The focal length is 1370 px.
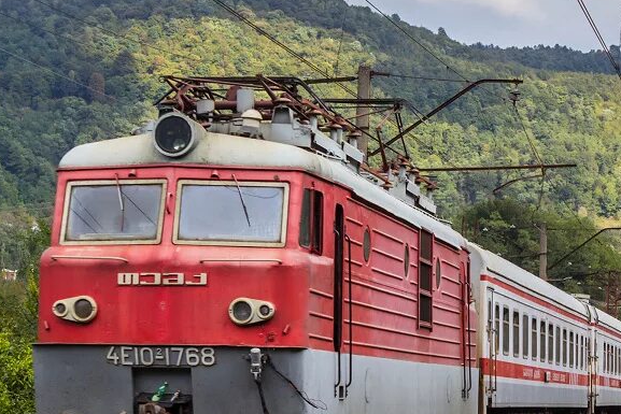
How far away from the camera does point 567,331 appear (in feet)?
102

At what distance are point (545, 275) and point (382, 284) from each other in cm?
2478

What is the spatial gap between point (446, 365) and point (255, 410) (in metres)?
6.73

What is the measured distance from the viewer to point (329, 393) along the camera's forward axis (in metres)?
13.5

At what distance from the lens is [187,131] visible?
13.5 m

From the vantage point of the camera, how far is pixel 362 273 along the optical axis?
14.7m

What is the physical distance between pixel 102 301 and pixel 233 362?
1.42 meters

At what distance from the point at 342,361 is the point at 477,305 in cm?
755

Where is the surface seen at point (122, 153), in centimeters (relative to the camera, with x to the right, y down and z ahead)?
(-188, -54, 1380)

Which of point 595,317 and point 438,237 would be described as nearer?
point 438,237

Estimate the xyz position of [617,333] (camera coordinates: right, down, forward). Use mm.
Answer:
(9443, 3908, 41908)

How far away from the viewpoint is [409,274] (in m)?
16.8

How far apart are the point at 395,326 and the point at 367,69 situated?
27.2 ft

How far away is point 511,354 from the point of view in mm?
23622

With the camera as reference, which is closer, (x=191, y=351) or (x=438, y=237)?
(x=191, y=351)

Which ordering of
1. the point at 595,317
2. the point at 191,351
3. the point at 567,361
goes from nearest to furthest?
the point at 191,351, the point at 567,361, the point at 595,317

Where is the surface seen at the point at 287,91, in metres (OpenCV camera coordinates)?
(-0.25, -1.27, 15.20)

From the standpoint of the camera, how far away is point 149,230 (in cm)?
1333

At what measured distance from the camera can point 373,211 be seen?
1535 centimetres

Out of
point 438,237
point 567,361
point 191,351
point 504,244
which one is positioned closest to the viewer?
point 191,351

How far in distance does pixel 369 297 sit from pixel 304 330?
2.30 meters

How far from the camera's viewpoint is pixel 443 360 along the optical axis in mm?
18873

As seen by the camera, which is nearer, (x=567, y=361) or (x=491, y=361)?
(x=491, y=361)
